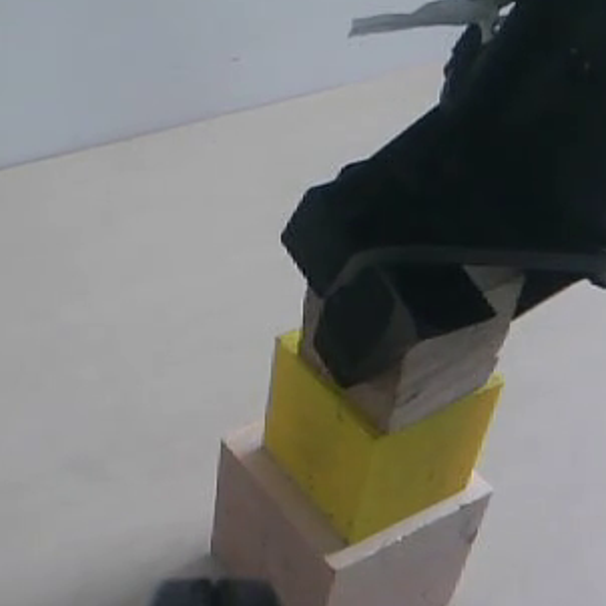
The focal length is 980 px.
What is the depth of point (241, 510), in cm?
41.5
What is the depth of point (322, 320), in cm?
32.2
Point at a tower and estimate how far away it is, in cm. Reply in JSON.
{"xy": [362, 498], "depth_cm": 35.2}
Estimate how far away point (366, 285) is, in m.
0.297
